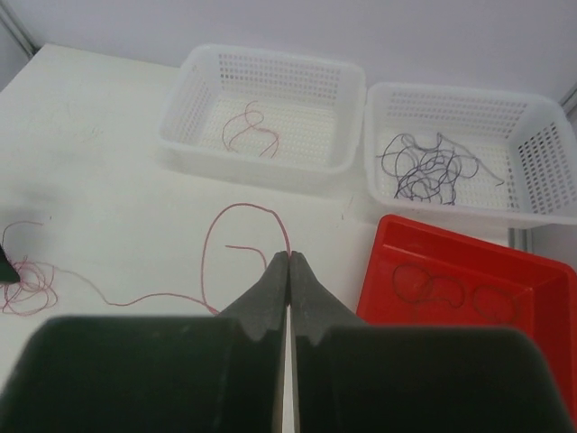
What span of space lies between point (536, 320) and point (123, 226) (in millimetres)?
717

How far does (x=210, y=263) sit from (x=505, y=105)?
2.066 feet

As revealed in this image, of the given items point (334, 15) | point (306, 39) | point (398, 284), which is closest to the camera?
point (398, 284)

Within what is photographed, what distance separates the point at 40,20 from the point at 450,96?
3.055 ft

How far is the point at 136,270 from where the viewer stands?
0.598 metres

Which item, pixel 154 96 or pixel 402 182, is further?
pixel 154 96

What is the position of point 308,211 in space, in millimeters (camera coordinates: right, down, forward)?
(25, -12, 650)

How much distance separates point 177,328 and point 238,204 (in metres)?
0.630

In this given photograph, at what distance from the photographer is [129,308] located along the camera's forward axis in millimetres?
567

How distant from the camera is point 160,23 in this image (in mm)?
737

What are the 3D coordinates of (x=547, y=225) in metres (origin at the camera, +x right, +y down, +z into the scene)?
(0.458, 0.016, 0.640)

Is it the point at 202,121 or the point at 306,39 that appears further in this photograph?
the point at 202,121

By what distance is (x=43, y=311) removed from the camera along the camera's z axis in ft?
1.840

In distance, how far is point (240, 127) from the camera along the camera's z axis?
738mm

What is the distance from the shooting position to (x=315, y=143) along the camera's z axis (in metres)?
0.722

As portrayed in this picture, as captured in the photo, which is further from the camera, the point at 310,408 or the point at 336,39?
the point at 336,39

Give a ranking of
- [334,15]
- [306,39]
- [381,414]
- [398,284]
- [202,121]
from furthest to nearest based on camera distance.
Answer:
[202,121] > [306,39] > [334,15] > [398,284] > [381,414]

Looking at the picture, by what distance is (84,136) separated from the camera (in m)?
0.732

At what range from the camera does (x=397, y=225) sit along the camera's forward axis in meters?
0.552

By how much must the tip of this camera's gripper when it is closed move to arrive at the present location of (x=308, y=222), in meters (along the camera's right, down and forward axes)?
(0.026, -0.009, 0.490)

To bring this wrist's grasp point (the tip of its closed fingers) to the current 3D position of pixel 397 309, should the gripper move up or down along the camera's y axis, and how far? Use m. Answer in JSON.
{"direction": "down", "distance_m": 0.129}

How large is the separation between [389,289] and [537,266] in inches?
8.90

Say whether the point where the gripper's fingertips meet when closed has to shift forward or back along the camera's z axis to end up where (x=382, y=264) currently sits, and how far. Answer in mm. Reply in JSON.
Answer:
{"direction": "forward", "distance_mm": 447}

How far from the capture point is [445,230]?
546 mm

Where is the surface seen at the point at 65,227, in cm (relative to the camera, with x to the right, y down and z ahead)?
(-41.9, 1.9, 63.2)

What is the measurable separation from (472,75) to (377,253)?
40.4cm

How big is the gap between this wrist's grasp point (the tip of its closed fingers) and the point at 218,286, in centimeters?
46.4
